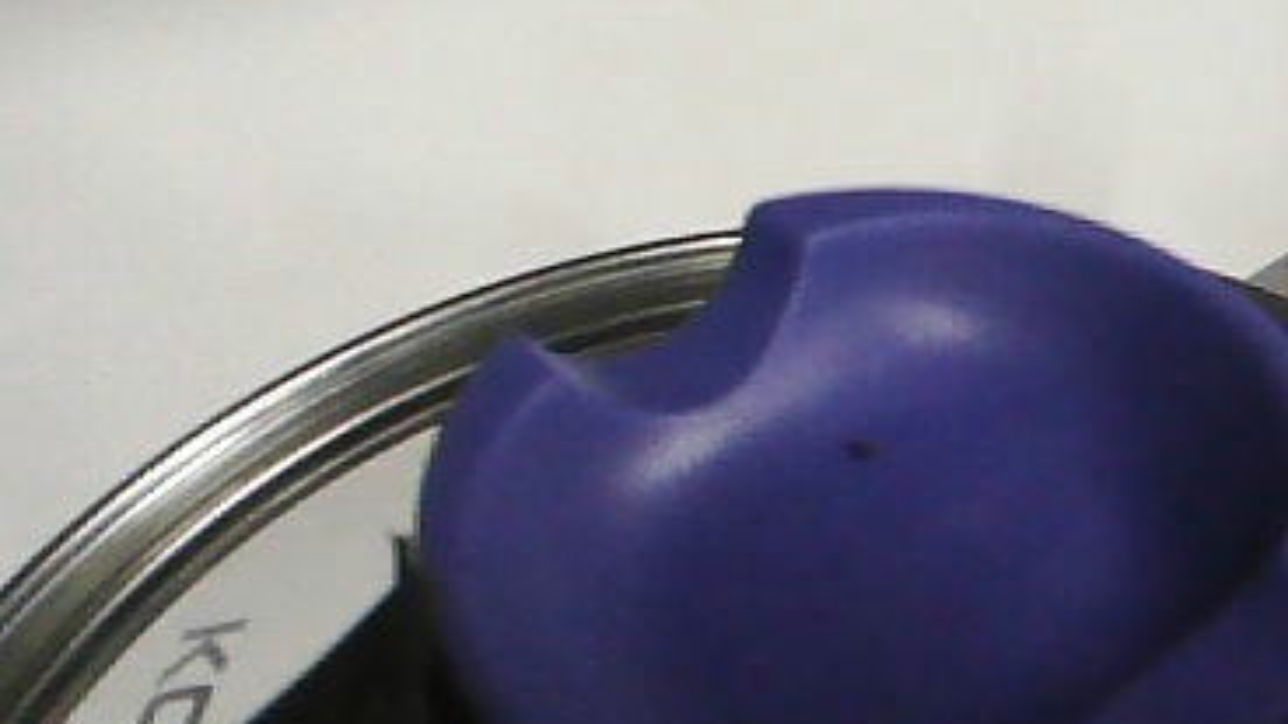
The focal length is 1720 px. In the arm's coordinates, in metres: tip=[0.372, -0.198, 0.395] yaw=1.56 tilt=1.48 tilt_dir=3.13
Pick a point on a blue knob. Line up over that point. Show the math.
Blue knob: pixel (915, 578)
Spot straight below the gripper: (892, 675)
Error right in the picture ~ 0.002 m
Error up in the picture ~ 0.007 m
Picture right, in the arm's axes = (cos(yaw), sin(yaw)) = (cos(1.56), sin(1.56)) = (0.011, 1.000)
Picture up, in the arm's axes = (-sin(yaw), cos(yaw)) = (-1.000, 0.011)
Move = error right * picture right + error up * picture up = 0.002 * (0.011, 1.000) + 0.007 * (-1.000, 0.011) = (-0.007, 0.002) m
Target = tip + move = (0.372, -0.198) + (-0.007, 0.002) = (0.365, -0.196) m
Length of the move = sqrt((-0.007)**2 + 0.002**2) = 0.007 m
Lined up already (within 0.02 m)? 0.007 < 0.02, so yes
